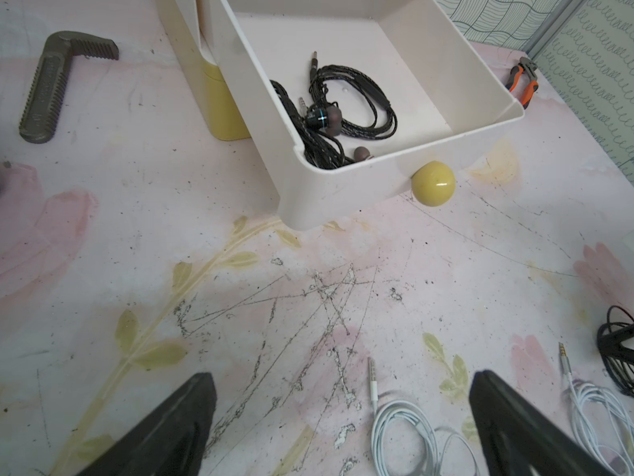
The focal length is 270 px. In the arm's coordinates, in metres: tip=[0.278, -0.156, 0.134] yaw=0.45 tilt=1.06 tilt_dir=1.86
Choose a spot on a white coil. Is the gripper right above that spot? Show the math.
White coil: pixel (405, 430)
Spot straight below the gripper: (295, 403)
Gap right in the image ≈ 0.084 m
Gap up in the image ≈ -0.015 m
Image right, in the arm's axes = (cos(yaw), sin(yaw)) = (cos(0.45), sin(0.45)) = (0.900, 0.435)
Image up, in the arm's axes = (-sin(yaw), cos(yaw)) = (-0.435, 0.900)
Move = gap right · image right + gap up · image up = 0.084 · (0.900, 0.435) + (-0.015) · (-0.435, 0.900) = (0.082, 0.023) m
Goal = tip + move = (0.278, -0.156) + (0.082, 0.023) = (0.360, -0.133) m
Distance to move = √(0.082² + 0.023²) = 0.085 m
Lined up (within 0.02 m)? 0.085 ≥ 0.02, so no
